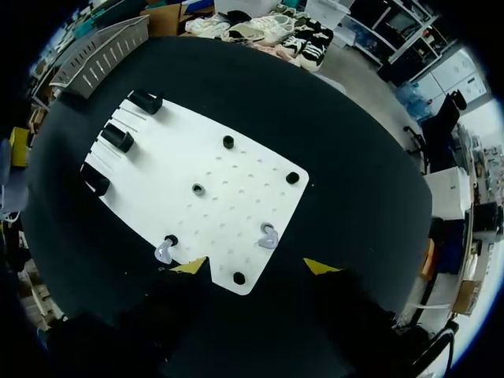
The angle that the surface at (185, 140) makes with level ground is 0 deg.
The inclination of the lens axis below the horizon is 78 deg.
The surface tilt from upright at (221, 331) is 90 deg.
